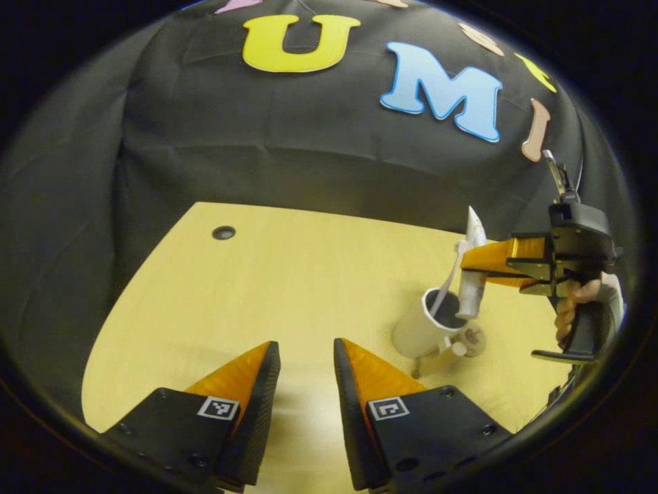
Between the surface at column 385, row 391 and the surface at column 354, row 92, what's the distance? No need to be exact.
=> 702 mm.
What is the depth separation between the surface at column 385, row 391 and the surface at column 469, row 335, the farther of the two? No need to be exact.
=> 279 mm.
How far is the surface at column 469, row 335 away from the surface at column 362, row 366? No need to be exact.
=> 400 mm.
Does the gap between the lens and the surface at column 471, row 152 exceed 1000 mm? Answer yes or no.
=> No.
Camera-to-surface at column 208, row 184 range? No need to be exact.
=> 667 mm.
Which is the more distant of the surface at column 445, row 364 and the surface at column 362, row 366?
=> The surface at column 445, row 364.
